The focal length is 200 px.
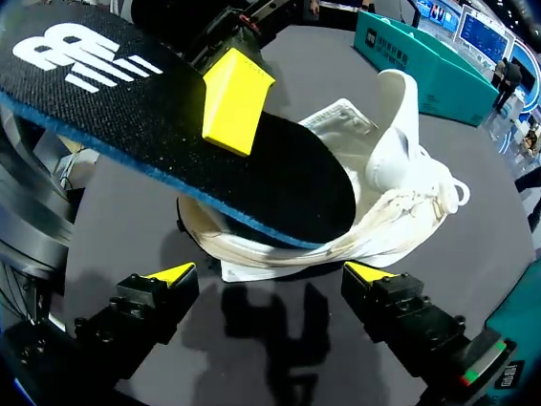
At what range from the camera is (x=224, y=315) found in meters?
0.17

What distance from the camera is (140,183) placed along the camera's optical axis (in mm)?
238

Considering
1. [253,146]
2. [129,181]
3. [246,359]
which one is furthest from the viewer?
[129,181]

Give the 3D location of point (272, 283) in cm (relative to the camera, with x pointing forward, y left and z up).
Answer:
(18.2, -0.2, -7.6)

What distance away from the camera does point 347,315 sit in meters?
0.16

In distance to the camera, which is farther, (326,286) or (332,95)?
(332,95)

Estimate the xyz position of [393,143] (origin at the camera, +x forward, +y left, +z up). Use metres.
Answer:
(0.082, -0.059, 0.028)

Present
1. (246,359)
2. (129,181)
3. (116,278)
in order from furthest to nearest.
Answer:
(129,181)
(116,278)
(246,359)

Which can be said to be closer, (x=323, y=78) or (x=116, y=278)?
(x=116, y=278)

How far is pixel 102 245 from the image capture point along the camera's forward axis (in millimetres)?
196

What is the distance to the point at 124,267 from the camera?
186 mm

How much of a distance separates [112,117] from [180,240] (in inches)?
7.19

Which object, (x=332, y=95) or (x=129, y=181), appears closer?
(x=129, y=181)

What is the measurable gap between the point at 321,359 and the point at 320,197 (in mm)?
158

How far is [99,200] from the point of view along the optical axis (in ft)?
0.75

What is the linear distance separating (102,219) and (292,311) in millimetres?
273

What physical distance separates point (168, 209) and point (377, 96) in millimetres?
415

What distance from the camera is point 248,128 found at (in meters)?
0.07

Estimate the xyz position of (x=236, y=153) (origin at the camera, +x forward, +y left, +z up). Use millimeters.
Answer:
(72, 13, 18)

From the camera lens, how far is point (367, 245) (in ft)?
0.40

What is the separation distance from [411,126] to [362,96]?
0.31m

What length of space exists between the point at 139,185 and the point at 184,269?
0.20m

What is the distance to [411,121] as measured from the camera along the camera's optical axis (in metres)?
0.07
